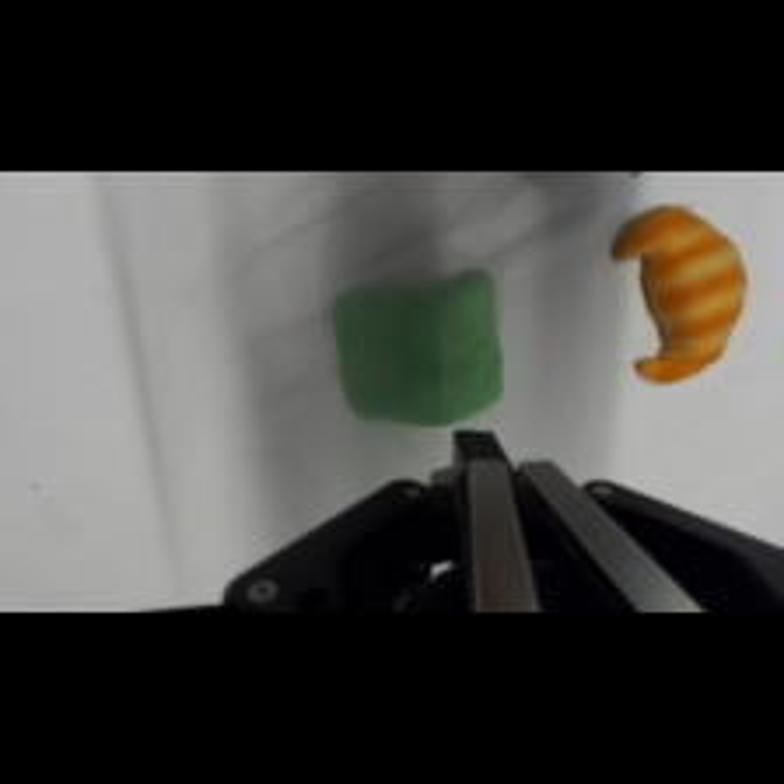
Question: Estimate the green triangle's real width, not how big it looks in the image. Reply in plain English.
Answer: Around 9.9 centimeters across.

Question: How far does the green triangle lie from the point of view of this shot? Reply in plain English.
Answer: Maybe 23.4 centimeters.

